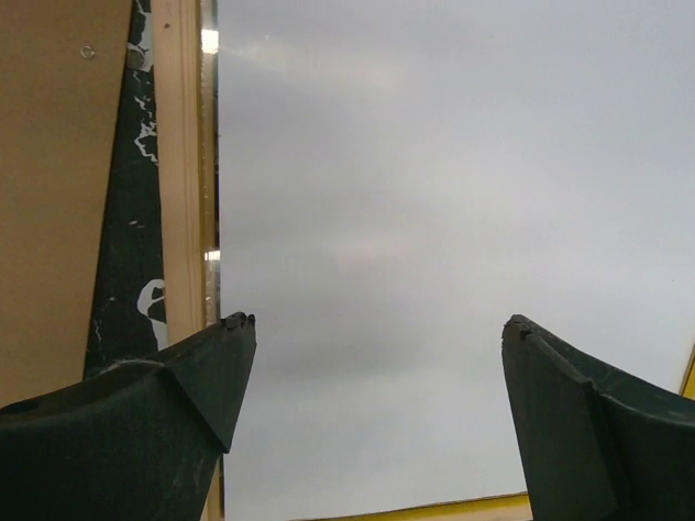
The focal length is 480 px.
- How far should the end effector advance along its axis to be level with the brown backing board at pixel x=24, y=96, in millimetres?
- 92 mm
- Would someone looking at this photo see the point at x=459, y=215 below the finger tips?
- no
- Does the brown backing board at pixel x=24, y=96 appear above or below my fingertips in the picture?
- above
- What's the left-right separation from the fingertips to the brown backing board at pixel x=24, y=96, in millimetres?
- 140 mm to the left
